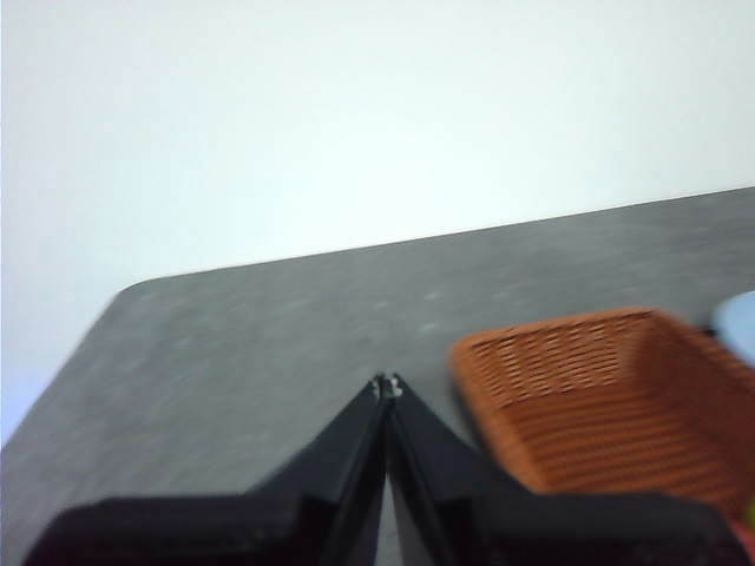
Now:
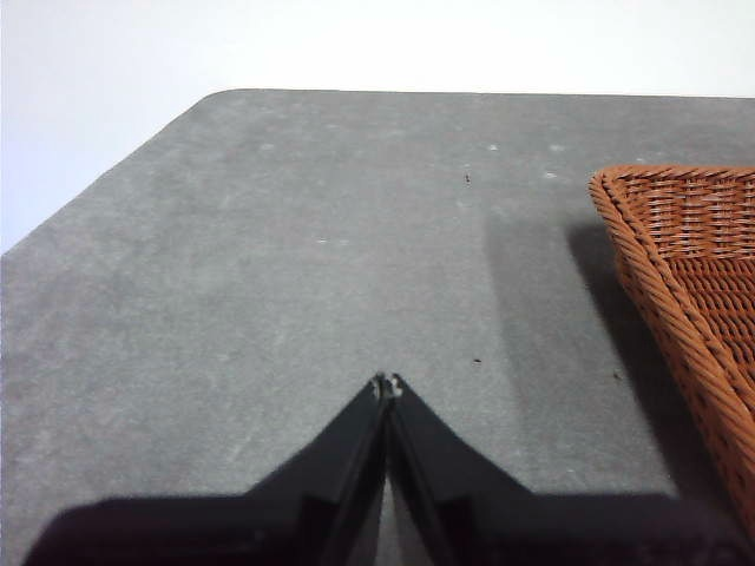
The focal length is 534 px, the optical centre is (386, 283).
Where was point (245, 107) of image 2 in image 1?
[156, 300]
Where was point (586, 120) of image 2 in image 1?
[453, 262]
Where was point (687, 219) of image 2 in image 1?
[531, 366]
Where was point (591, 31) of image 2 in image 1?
[441, 187]
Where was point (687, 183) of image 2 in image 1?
[526, 338]
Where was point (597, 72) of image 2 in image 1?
[454, 216]
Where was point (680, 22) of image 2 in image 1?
[508, 170]
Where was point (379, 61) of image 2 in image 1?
[271, 237]
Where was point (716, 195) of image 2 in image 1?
[549, 343]
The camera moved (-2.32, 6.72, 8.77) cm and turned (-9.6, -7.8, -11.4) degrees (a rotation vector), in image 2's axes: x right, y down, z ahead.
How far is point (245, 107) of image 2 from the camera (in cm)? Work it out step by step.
In image 1: (156, 300)
Lens distortion: small
Corrected for the turn = (156, 300) rotated by (9.6, 7.8, 11.4) degrees = (245, 174)
Parallax in y = 174 - 107 = 67 px
Pixels from centre = 174 - 283 = -109 px
Depth = (focal length * move down - pixels from centre * move ahead) / parallax = (534 * 6.72 - (-109) * 8.77) / 67 = (3588.48 - (-955.93)) / 67 = 4544.41 / 67 = 67.8 cm
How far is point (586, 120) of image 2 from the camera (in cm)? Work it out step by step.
In image 1: (453, 262)
Lens distortion: small
Corrected for the turn = (453, 262) rotated by (9.6, 7.8, 11.4) degrees = (542, 191)
Parallax in y = 191 - 120 = 71 px
Pixels from centre = 191 - 283 = -92 px
Depth = (focal length * move down - pixels from centre * move ahead) / parallax = (534 * 6.72 - (-92) * 8.77) / 71 = (3588.48 - (-806.84)) / 71 = 4395.32 / 71 = 61.9 cm
